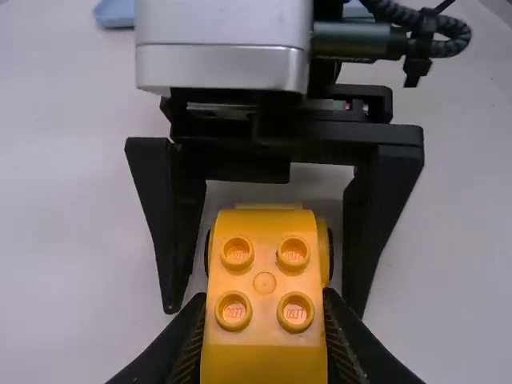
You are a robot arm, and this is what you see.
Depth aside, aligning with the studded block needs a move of 0.0 centimeters to the right and 1.3 centimeters up.
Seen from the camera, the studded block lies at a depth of 8.7 centimeters.
